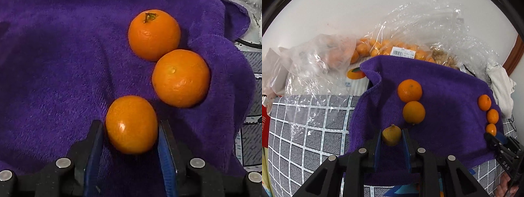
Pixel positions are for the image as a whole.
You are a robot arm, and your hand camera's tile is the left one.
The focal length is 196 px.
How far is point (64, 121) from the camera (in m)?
0.136
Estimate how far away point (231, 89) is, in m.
0.108
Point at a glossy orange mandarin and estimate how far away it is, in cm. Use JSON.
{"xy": [132, 124], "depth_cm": 9.7}
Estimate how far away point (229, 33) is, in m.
0.181
